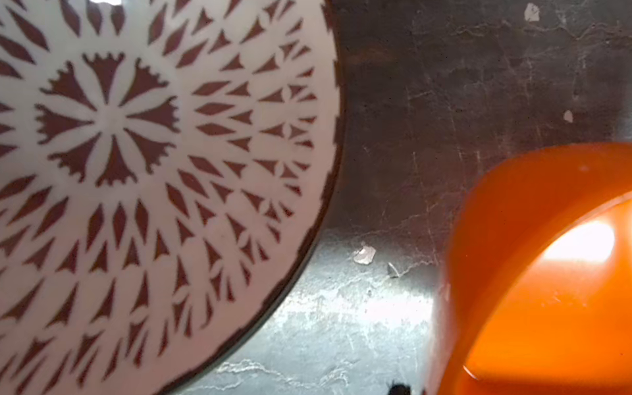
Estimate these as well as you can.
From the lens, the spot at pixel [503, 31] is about 6.5 inches away.
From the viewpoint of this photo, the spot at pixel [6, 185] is 5.2 inches away.
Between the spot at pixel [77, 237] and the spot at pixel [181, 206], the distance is 1.0 inches.
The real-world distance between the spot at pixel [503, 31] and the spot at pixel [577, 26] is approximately 1.3 inches.
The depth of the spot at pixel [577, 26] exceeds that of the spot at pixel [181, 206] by 1.2 inches.
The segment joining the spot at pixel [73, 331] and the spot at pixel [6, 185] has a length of 1.6 inches.
